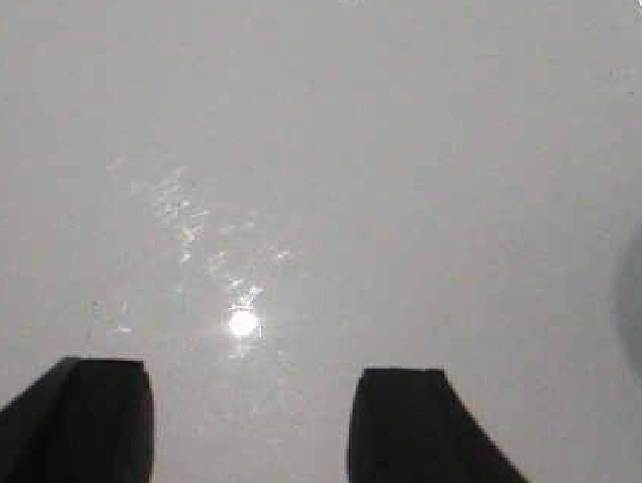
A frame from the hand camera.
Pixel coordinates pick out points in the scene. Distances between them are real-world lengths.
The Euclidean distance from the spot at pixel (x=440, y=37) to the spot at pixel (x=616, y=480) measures 31.0cm.
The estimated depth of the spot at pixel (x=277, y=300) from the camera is 41.0cm.
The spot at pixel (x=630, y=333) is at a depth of 39.2cm.
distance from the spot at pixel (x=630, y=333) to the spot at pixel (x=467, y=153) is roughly 14.0cm
